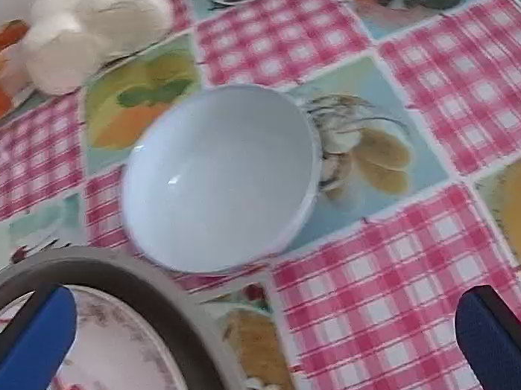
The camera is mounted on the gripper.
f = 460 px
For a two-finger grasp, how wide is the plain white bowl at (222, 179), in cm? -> 11.5 centimetres.
